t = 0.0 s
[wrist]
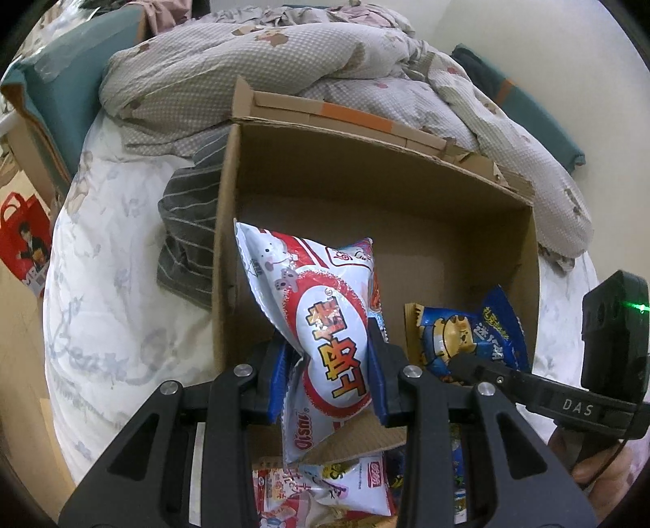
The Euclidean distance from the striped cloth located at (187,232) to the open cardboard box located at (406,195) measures one hundred eighty-nine millimetres.
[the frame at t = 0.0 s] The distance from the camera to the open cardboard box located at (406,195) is two hundred two millimetres.
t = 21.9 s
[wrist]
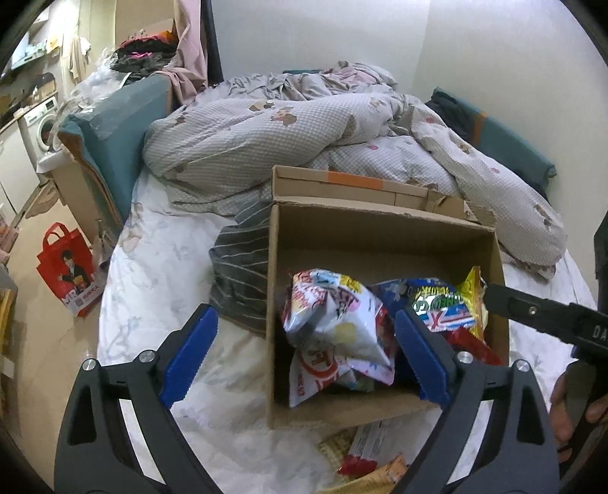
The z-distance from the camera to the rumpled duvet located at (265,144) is three hundred sixty millimetres.
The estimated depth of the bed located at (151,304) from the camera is two hundred sixty-four millimetres.
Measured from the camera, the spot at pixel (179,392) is sixty-four millimetres away.
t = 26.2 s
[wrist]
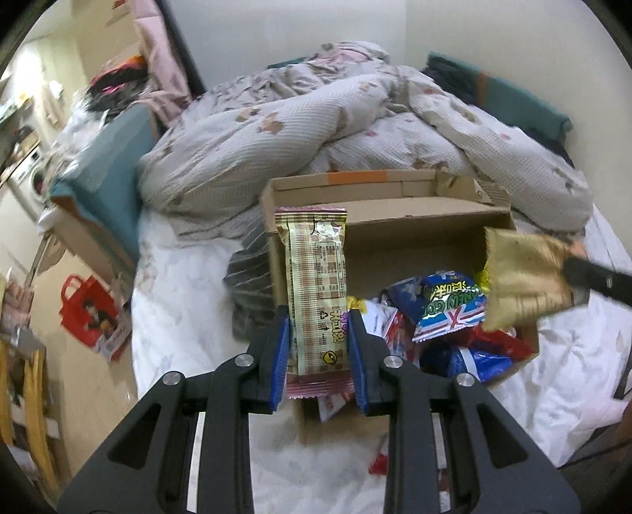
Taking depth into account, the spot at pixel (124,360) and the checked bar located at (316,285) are one thousand twenty-three millimetres apart.
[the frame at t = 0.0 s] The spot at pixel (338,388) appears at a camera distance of ninety millimetres.
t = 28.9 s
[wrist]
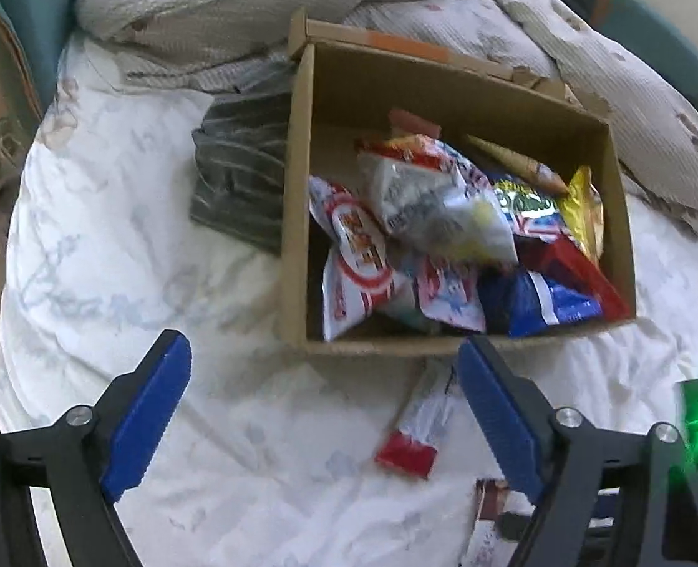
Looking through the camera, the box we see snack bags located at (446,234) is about two hundred fourteen millimetres away.
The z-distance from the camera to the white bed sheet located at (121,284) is two hundred sixty-one millimetres.
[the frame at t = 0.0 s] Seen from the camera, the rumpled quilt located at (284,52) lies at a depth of two hundred thirty-four millimetres.
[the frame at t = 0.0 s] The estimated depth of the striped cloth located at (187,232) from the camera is one hundred eighty-six millimetres.
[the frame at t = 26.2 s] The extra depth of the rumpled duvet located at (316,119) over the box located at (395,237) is one hundred seventeen millimetres.
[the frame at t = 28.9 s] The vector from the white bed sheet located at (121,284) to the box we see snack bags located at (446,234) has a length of two hundred thirty-eight millimetres.
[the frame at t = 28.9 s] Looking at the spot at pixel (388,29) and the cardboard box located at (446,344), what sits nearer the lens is the cardboard box located at (446,344).
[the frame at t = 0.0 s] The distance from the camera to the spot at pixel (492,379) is one hundred twenty millimetres.
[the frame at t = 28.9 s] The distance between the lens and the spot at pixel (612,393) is three hundred eight millimetres.
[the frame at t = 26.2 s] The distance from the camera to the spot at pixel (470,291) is two hundred fifteen millimetres.
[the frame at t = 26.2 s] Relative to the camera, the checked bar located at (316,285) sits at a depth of one hundred twelve millimetres.
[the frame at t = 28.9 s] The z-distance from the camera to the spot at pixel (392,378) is two hundred eighty-two millimetres.
